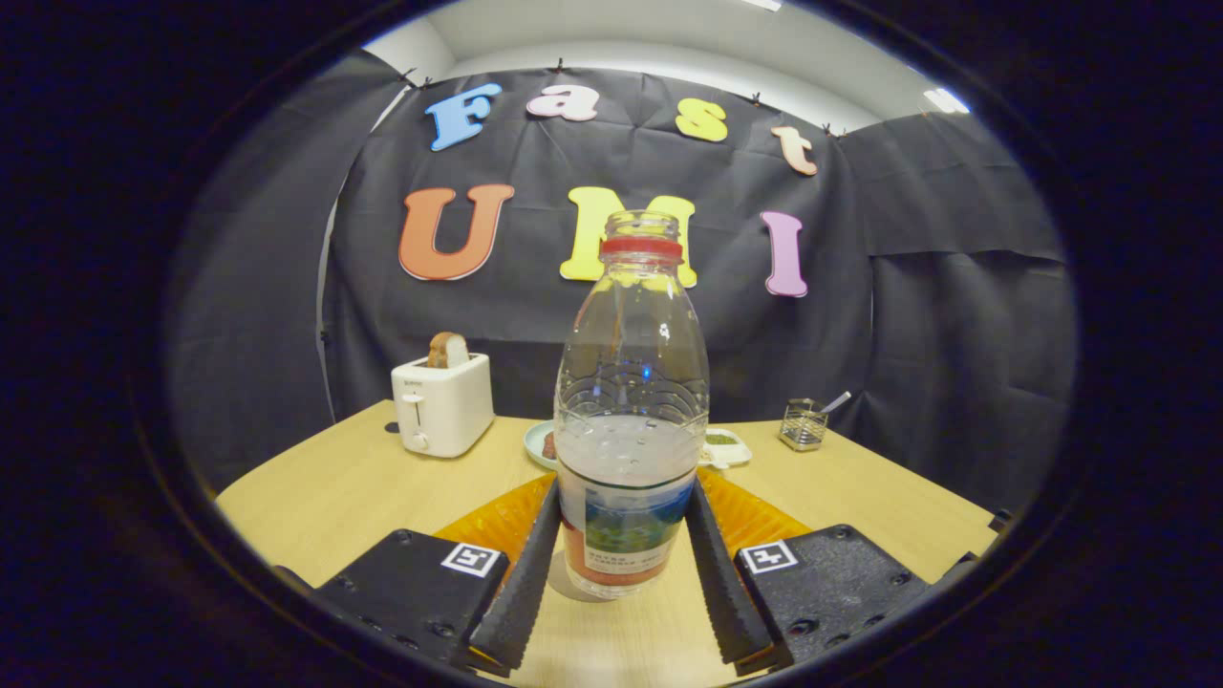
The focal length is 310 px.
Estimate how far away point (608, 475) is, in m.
0.093
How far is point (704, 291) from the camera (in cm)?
76.8
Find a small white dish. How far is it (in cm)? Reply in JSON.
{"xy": [537, 428], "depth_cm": 59.5}
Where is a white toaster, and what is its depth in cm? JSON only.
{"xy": [443, 395], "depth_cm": 43.4}
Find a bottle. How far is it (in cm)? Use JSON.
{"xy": [631, 409], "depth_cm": 9.2}
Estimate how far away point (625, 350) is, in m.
0.093
